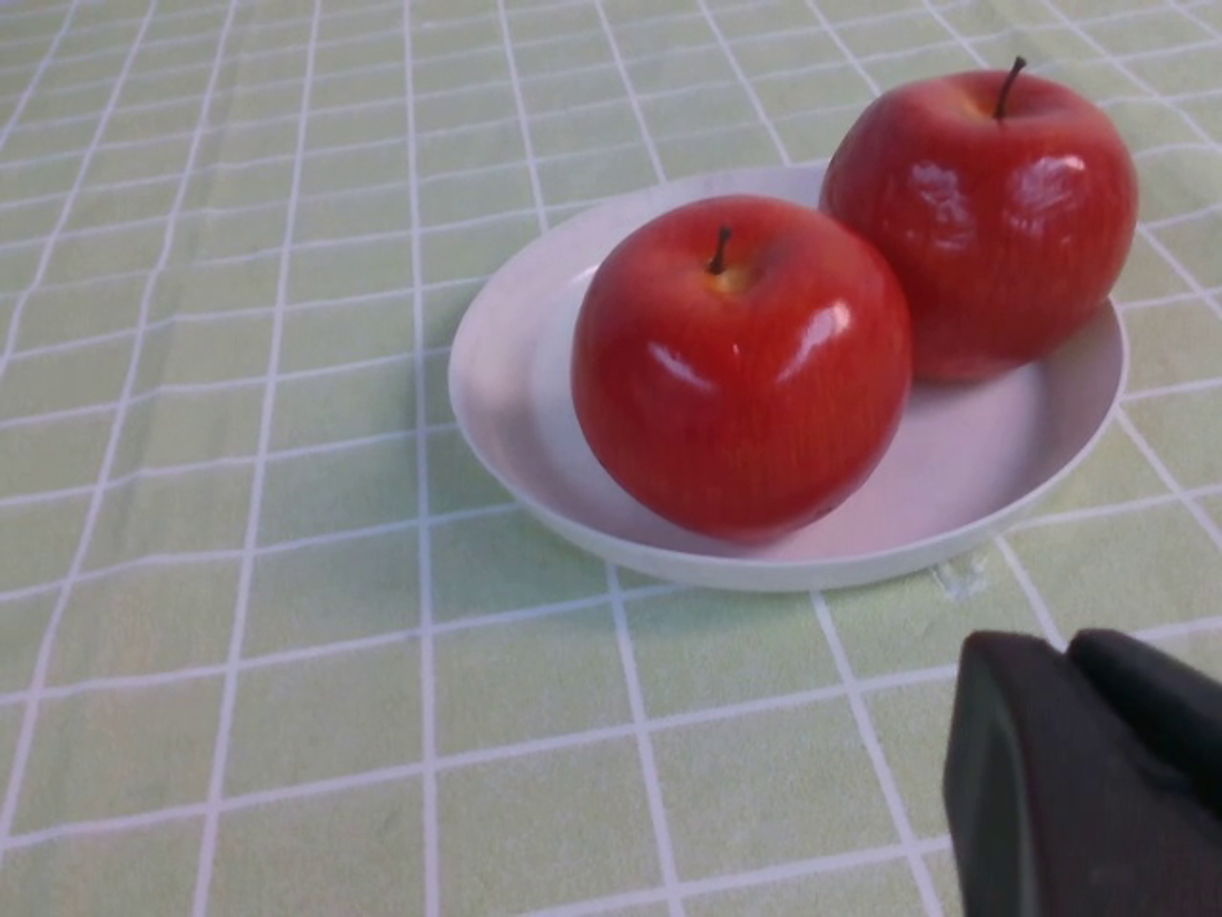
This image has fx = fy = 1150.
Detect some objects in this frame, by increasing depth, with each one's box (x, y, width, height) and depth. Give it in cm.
red apple: [571, 195, 340, 348], 24.4 cm
red apple: [819, 57, 319, 323], 28.1 cm
white plate: [449, 166, 679, 426], 30.7 cm

